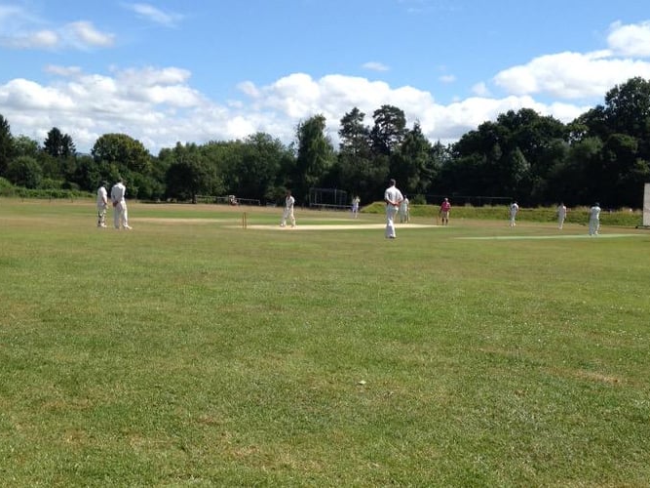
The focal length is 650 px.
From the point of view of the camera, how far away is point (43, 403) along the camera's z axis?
5.15 meters

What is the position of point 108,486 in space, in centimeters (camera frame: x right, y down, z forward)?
(-130, 146, 390)

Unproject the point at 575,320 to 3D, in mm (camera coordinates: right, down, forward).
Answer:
(3443, 1052, 8875)

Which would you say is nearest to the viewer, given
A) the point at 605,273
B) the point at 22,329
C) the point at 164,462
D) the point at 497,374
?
the point at 164,462

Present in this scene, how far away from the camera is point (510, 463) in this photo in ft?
14.2

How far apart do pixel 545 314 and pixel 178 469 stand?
259 inches

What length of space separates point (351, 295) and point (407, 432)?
18.5 feet

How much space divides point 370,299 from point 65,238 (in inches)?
527

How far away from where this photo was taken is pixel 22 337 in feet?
23.3

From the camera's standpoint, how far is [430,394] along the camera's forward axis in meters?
5.56

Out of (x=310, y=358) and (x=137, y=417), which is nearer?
(x=137, y=417)

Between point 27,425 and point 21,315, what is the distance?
3791 mm

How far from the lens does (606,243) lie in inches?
1119

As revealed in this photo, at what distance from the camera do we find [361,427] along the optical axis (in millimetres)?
4846

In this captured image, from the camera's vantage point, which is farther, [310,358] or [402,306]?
[402,306]

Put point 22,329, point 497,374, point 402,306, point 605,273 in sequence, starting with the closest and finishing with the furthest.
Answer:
point 497,374 → point 22,329 → point 402,306 → point 605,273

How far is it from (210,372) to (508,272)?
9.86 meters

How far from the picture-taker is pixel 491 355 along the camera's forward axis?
6.88 metres

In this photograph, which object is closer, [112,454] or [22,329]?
[112,454]

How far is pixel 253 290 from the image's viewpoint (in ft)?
34.6

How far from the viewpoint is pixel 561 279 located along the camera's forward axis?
43.9 ft

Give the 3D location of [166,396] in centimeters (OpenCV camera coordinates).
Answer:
(-131, 126, 537)

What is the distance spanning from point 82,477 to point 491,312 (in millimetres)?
6546
